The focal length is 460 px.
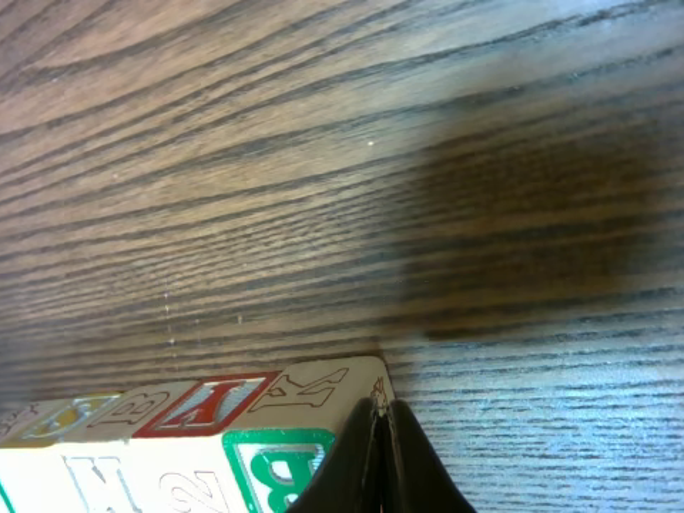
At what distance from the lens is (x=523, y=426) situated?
0.108m

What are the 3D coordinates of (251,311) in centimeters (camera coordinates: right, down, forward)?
(-2.5, 1.5, 13.1)

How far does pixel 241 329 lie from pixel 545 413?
8.3cm

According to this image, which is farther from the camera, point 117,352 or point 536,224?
point 117,352

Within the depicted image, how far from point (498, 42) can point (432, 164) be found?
27mm

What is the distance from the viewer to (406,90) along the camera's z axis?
9.7cm

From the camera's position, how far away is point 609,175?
0.283 ft

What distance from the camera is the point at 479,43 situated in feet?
0.292

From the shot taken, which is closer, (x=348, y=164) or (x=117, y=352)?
(x=348, y=164)

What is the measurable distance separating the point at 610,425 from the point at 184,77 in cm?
13.1

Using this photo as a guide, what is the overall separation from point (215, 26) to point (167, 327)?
0.283 feet

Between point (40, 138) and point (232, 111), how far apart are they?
0.224 feet

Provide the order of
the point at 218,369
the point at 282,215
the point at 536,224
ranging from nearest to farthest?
the point at 536,224, the point at 282,215, the point at 218,369

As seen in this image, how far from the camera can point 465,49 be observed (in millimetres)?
90

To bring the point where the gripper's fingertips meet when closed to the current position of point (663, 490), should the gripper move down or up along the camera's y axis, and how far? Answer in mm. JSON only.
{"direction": "down", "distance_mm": 19}

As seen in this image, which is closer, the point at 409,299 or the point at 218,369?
the point at 409,299

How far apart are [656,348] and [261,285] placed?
3.73 inches

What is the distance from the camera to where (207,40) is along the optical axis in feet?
0.368

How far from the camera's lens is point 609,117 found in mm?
84

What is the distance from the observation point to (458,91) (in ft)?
0.306

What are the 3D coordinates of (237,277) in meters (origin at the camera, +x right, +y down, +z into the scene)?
(-0.028, 0.006, 0.129)

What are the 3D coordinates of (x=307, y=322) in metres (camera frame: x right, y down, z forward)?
(-0.009, 0.018, 0.124)

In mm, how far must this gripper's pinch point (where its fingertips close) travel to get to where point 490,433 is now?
36

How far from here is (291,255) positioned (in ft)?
0.394

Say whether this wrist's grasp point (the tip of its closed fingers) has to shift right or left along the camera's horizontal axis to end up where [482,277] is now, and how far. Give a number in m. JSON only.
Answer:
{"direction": "right", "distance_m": 0.024}

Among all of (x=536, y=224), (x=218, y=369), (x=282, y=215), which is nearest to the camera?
(x=536, y=224)

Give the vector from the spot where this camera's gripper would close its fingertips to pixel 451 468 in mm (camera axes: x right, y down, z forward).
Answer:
(21, 21, 25)
